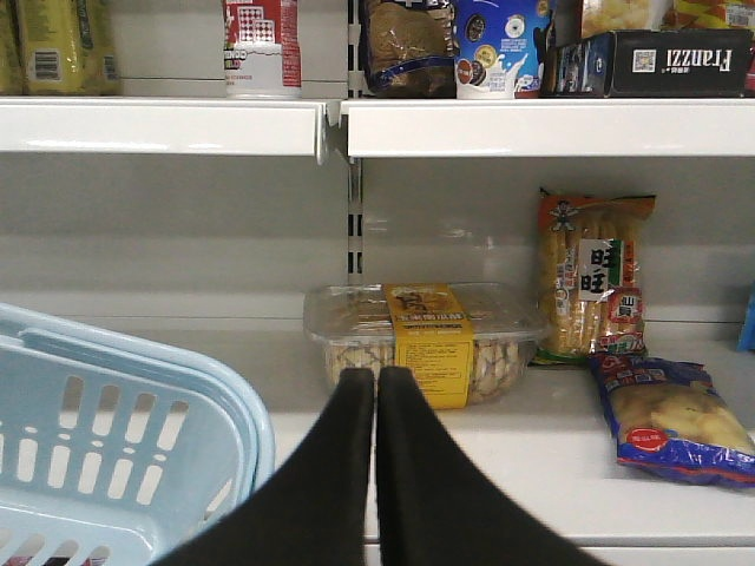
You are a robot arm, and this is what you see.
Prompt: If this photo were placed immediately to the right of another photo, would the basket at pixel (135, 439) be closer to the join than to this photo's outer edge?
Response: yes

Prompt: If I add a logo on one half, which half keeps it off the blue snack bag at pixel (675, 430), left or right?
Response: left

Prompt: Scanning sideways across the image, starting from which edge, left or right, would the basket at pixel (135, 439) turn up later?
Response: right

